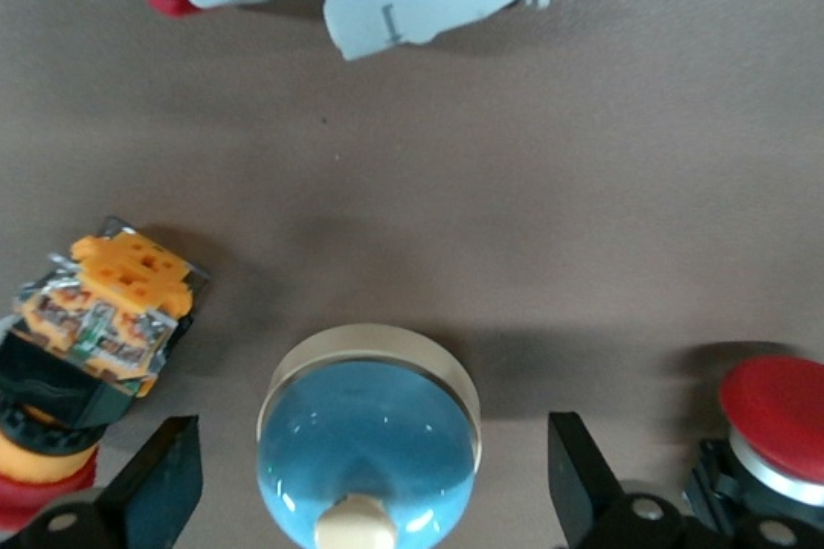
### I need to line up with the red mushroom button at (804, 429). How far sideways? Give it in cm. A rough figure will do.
10 cm right

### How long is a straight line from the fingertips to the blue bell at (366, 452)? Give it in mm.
Approximately 23 mm

